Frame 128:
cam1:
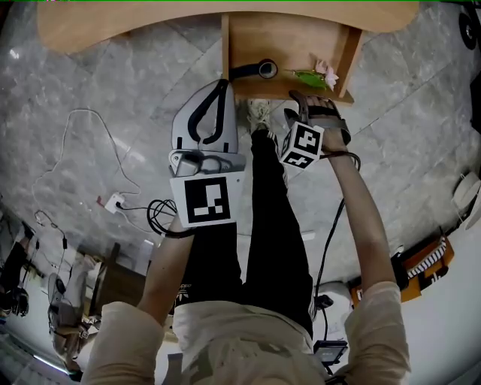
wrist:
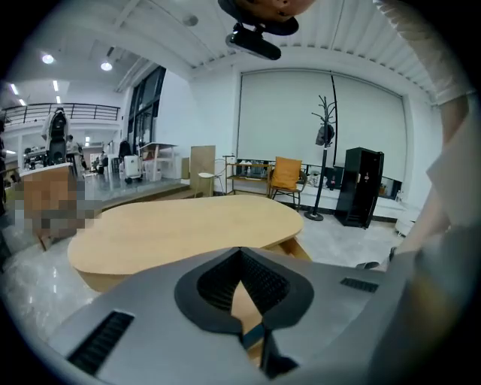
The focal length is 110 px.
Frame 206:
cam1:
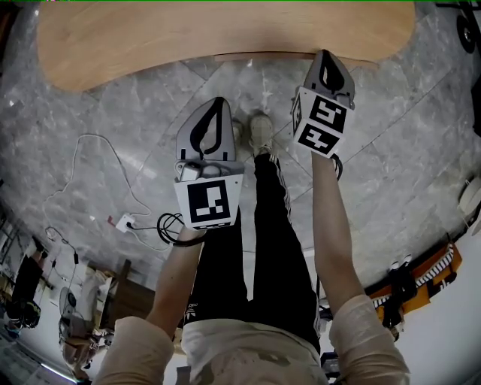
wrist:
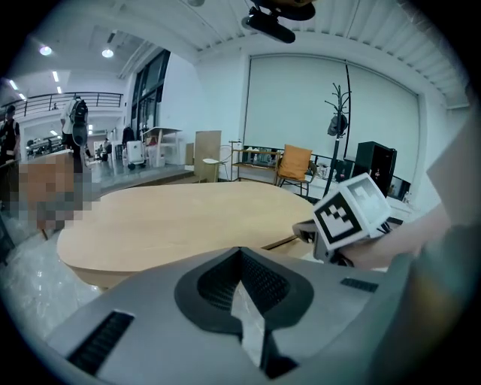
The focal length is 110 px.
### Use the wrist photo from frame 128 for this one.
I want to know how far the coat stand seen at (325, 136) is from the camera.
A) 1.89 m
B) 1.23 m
B

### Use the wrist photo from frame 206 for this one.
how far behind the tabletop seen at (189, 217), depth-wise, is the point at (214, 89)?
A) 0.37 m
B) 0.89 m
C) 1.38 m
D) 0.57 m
C

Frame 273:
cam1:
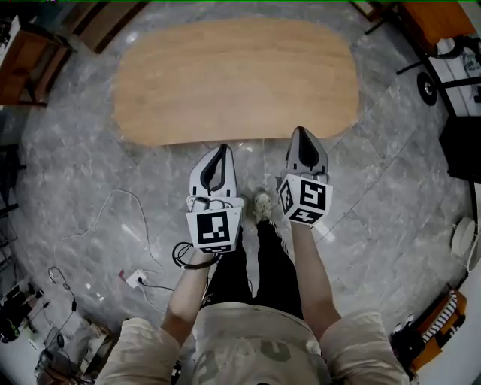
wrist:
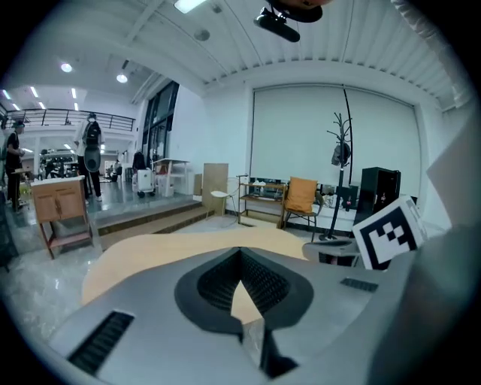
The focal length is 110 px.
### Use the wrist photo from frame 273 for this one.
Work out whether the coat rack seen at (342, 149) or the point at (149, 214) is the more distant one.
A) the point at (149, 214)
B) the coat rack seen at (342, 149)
A

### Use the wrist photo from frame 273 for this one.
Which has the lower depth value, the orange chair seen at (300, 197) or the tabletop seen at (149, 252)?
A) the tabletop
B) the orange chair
A

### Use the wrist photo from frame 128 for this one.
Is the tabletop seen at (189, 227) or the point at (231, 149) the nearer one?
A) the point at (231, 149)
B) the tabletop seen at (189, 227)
B

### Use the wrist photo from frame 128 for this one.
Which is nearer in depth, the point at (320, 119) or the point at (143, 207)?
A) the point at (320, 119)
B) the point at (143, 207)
B

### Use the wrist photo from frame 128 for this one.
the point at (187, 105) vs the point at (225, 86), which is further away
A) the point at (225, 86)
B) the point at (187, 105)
B

